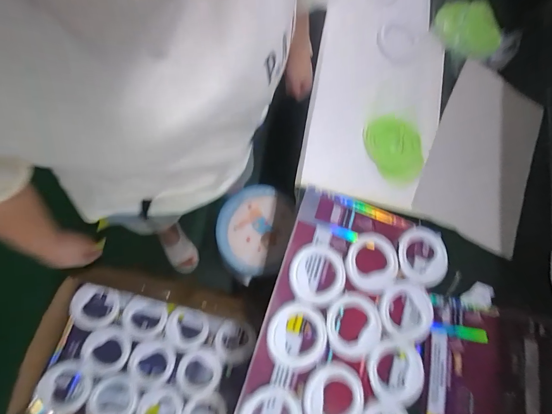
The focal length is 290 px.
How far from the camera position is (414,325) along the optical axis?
690mm

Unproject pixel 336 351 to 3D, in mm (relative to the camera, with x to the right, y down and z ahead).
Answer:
(135, 320, 641)

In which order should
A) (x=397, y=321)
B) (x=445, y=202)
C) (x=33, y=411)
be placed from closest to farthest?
(x=397, y=321) < (x=33, y=411) < (x=445, y=202)

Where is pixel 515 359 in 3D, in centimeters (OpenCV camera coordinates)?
(62.1, 39.4, 74.8)

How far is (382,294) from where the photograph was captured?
69.3 centimetres

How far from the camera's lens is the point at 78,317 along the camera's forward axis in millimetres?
876

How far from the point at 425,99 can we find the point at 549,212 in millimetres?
505

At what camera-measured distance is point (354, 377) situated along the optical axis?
63.6 cm

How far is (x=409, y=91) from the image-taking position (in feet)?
2.691

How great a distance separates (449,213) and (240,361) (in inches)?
33.51

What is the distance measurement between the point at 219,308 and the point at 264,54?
3.065 feet

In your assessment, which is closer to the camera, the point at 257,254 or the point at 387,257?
the point at 387,257

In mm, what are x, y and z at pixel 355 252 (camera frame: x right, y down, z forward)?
(193, 110, 700)

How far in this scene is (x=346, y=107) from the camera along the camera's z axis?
794mm

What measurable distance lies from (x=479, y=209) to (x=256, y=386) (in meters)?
0.810

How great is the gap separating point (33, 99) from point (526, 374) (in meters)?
1.092

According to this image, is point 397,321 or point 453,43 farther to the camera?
point 453,43

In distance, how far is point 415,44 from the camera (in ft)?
2.855

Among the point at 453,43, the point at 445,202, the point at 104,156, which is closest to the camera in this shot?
the point at 104,156

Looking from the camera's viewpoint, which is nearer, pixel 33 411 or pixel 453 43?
pixel 33 411

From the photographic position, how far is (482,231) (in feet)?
2.835

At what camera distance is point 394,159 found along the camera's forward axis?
767 mm

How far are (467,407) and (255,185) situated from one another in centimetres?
80.1
